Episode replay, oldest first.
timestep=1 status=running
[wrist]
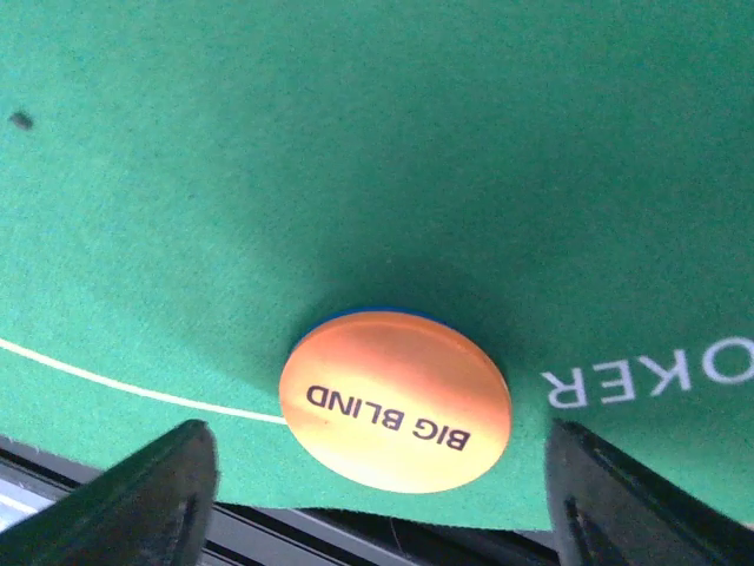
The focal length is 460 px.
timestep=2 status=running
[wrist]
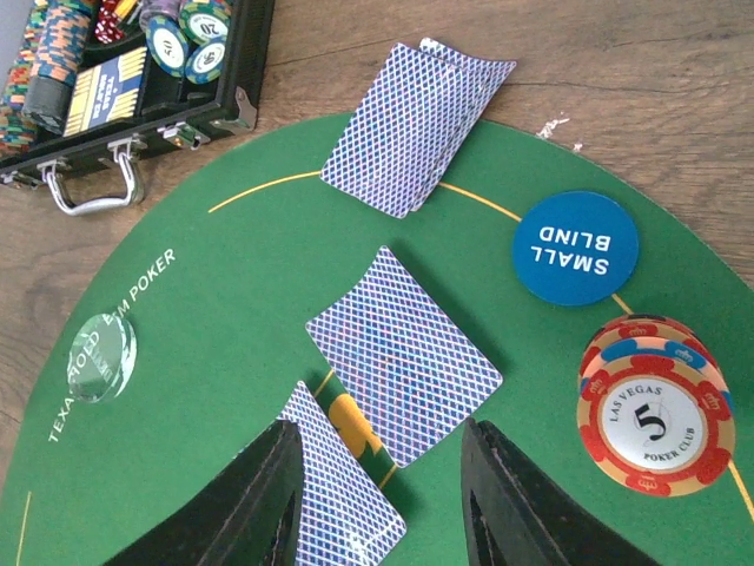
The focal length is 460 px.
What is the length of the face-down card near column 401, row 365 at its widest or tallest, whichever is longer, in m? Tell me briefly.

Probably 0.084 m.

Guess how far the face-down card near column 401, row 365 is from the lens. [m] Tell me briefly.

0.209 m, roughly.

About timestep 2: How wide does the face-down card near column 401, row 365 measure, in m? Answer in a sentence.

I'd put it at 0.057 m.

